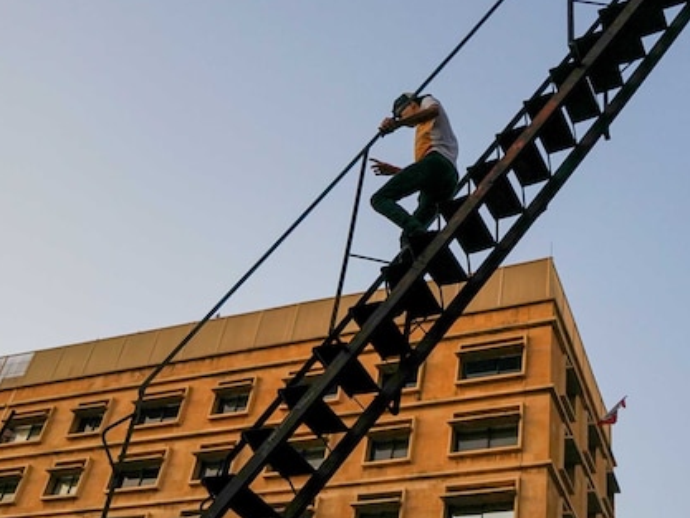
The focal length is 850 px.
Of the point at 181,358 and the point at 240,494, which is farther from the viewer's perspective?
the point at 181,358

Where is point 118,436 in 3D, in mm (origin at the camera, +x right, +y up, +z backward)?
(-9327, -7351, -36418)

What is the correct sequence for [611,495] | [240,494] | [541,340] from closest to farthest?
[240,494] < [541,340] < [611,495]

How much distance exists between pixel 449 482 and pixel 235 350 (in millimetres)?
12179

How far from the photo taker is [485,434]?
2883 centimetres

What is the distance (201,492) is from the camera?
33025 mm

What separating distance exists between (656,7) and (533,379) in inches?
870

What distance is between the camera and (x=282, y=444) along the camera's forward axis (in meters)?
6.77

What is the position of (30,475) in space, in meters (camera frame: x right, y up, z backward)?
(-12.97, -9.01, -36.84)

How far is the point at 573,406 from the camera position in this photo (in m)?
31.1

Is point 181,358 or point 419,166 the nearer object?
point 419,166

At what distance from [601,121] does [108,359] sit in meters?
35.3

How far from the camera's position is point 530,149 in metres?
7.46

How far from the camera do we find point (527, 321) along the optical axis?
30448mm

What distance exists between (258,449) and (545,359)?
23.6 meters

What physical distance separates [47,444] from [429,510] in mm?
18462

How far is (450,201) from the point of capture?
7.54 metres

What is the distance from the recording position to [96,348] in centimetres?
4099

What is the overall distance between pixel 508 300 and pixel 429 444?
20.5ft

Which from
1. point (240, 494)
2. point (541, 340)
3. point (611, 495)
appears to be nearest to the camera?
point (240, 494)

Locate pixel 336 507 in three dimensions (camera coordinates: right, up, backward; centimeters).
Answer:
(-23, -846, -2921)

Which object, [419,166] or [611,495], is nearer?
[419,166]

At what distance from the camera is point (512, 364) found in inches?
1180
